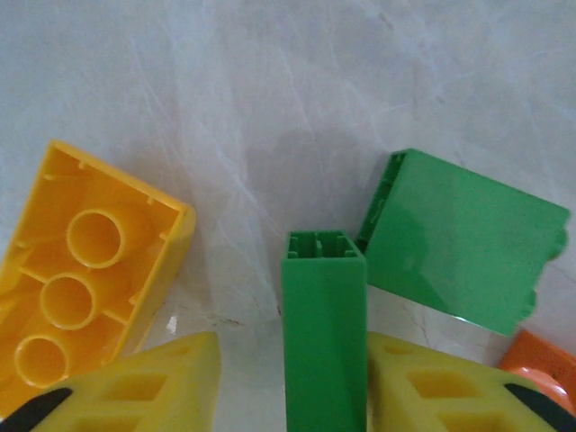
For the orange lego seen at (x=99, y=245) to stay on its side of the gripper but get farther away, must it move right or left in the camera's view?
Left
With x counting up from the image's left edge, would assigning the orange lego seen at (x=99, y=245)'s x to the green lego seen at (x=322, y=263) by mistake give an x that is too small or too large?
Too small
